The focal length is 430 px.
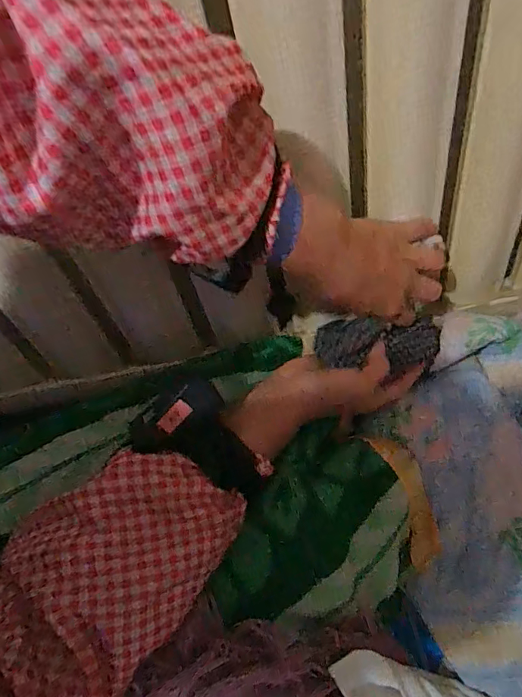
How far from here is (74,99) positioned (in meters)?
0.21

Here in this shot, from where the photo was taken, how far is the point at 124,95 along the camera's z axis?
226 mm

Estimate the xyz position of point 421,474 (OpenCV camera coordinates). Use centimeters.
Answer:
(14.8, 11.7, 36.3)

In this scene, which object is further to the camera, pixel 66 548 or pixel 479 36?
pixel 479 36

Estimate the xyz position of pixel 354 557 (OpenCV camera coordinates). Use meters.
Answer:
(0.077, 0.173, 0.321)

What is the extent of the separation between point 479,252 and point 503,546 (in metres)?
0.30

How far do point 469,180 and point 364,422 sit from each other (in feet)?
0.79

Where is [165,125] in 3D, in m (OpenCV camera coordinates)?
(-0.037, -0.091, 0.225)

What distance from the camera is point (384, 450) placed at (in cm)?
37.7

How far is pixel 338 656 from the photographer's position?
0.900 ft

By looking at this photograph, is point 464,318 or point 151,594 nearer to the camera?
point 151,594

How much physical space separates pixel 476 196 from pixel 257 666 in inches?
17.43

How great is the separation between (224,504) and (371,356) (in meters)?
0.17

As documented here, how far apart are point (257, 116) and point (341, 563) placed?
30.4 cm

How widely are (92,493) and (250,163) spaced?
0.22m

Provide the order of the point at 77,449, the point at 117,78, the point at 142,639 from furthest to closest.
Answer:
the point at 77,449, the point at 142,639, the point at 117,78

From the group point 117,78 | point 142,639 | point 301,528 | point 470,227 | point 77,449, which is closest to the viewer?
point 117,78

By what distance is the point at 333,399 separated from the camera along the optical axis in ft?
1.18

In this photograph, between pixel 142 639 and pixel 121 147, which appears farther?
pixel 142 639

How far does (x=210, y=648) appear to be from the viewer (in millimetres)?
271

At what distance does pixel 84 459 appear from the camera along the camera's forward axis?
37.9 cm

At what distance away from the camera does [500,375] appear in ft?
1.38

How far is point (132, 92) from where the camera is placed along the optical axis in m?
0.23
